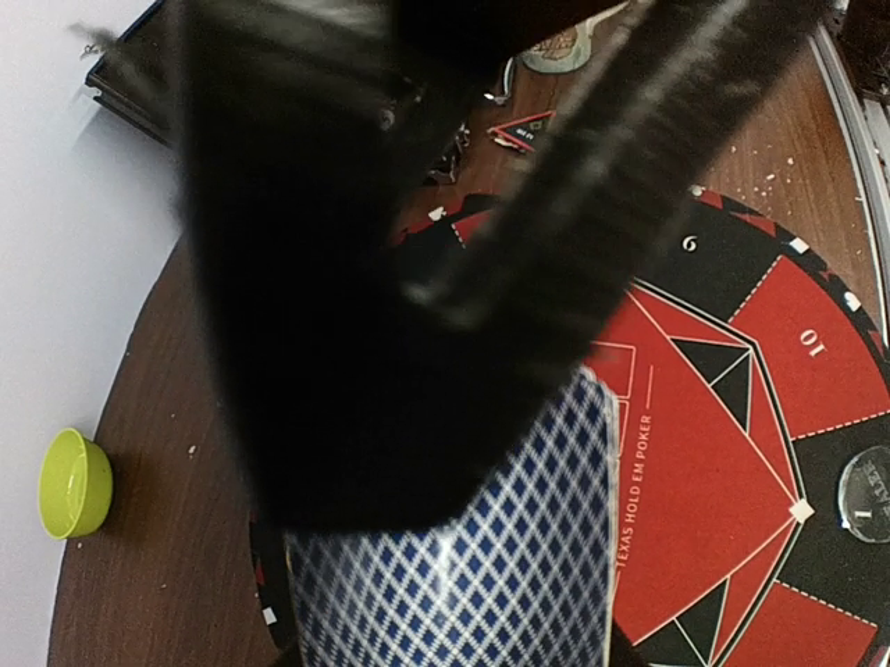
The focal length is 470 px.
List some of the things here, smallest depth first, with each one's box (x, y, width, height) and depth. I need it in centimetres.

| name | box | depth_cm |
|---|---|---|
| red black poker mat | [396, 190, 494, 477] | 25.7 |
| yellow green bowl | [39, 428, 74, 111] | 36.9 |
| red black triangular card | [488, 111, 67, 42] | 38.1 |

